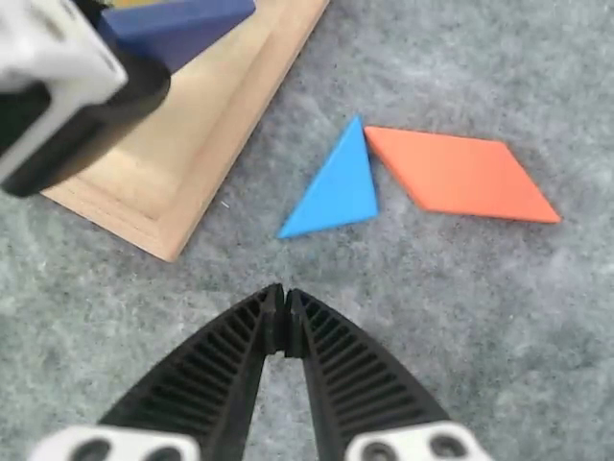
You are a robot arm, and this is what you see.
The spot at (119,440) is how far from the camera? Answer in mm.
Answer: 72
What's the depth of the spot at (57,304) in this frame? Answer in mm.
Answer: 145
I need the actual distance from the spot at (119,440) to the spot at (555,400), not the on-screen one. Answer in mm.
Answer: 147
